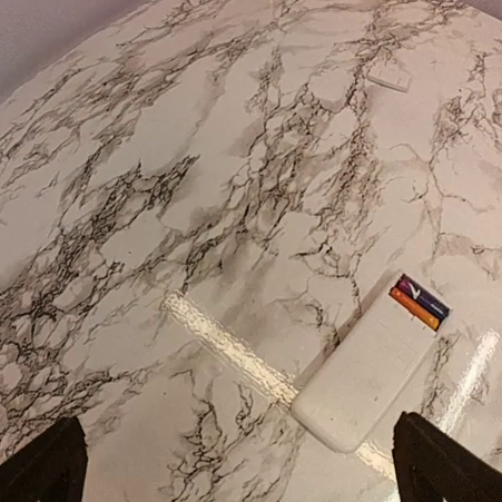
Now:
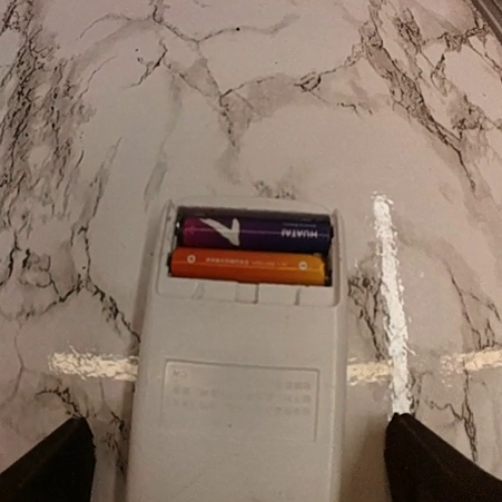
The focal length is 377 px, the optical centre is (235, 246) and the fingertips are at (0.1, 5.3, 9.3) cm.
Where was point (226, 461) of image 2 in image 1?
[373, 361]
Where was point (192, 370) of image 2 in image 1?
[381, 328]
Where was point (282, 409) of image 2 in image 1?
[399, 356]
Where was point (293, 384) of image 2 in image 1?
[407, 351]
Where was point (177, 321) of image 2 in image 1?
[384, 310]
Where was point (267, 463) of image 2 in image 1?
[384, 370]
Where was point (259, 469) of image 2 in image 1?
[381, 370]
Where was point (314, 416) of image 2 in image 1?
[406, 365]
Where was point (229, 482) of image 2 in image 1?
[370, 368]
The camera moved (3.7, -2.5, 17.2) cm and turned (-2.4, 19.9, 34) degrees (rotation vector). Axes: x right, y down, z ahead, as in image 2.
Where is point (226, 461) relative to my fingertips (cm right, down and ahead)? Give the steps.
Same point in image 1: (373, 361)
Lens distortion: too large to triangulate
Depth ~ 8.0 cm
Right of the camera ~ -0.2 cm
Down from the camera ~ 5.1 cm
Offset = (right, down, depth) - fingertips = (-0.2, 5.1, 8.0) - (0.1, 5.3, 9.3) = (-0.3, -0.2, -1.3) cm
Would closing now pinch that exact spot? yes
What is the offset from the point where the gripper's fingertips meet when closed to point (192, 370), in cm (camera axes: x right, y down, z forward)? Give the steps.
Same point in image 1: (381, 328)
Lens distortion: large, but it has little effect on this depth
Without the rotation = (381, 328) rotated by (2.4, -19.9, -34) degrees = (264, 255)
Disparity in y = 255 - 370 = -115 px
Pixels from centre = 255 - 246 = 9 px
Depth = (focal length * move down - pixels from centre * move ahead) / disparity = (377 * (-2.5) - 9 * 17.2) / (-115) = (-942.5 - 154.8) / (-115) = -1097.3 / (-115) = 9.5 cm
Right of the camera ~ -1.1 cm
Down from the camera ~ 3.3 cm
Offset = (right, down, depth) - fingertips = (-1.1, 3.3, 9.5) - (0.1, 5.3, 9.3) = (-1.2, -2.0, 0.2) cm
Would closing now pinch that exact spot? maybe
